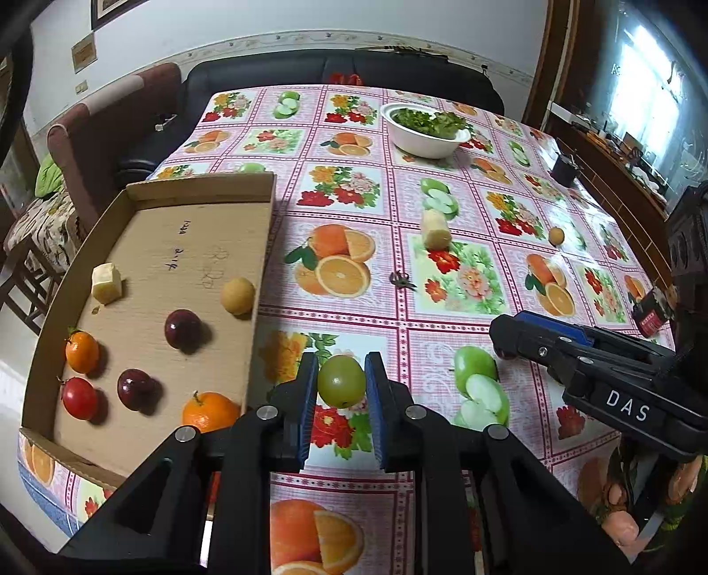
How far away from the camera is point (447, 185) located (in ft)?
1.103

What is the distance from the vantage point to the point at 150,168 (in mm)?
906

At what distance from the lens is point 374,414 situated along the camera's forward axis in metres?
0.088

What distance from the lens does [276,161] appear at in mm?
346

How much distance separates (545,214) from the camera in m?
0.326

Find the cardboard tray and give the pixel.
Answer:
[261,247]

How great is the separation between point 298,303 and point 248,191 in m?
0.151

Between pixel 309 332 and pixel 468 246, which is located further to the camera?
pixel 468 246

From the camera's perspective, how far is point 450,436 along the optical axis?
0.067 meters

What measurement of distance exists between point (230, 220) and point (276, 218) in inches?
1.94

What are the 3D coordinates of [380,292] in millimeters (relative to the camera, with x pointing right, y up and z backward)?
(33, -2, -226)

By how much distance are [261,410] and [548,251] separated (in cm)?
36.6

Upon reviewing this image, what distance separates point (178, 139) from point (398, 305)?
1.402 metres

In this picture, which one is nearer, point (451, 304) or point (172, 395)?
point (172, 395)

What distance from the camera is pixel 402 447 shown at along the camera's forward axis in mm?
69

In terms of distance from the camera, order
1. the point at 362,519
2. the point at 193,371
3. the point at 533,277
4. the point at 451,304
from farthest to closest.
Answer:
the point at 533,277 → the point at 451,304 → the point at 193,371 → the point at 362,519

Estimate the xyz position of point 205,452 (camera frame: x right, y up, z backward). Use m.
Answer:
(-0.041, -0.049, -0.064)

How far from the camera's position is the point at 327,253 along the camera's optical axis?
0.819 feet
